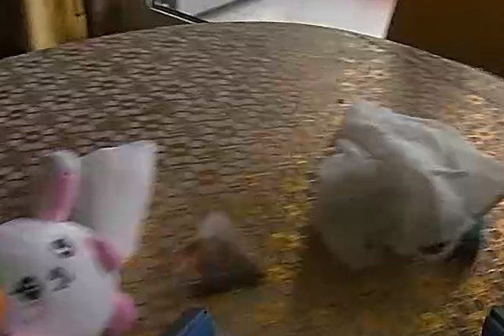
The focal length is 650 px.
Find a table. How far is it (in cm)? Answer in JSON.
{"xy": [270, 102], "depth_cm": 60.2}
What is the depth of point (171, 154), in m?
0.51
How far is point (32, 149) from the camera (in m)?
0.49
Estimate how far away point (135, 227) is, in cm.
42.3
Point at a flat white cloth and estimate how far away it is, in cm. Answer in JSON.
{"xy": [120, 192], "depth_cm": 43.4}
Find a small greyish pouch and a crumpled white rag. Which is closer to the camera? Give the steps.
Small greyish pouch: pixel (219, 257), depth ≈ 39.3 cm
Crumpled white rag: pixel (399, 188), depth ≈ 43.5 cm
Comparison: 39.3 < 43.5
Answer: small greyish pouch
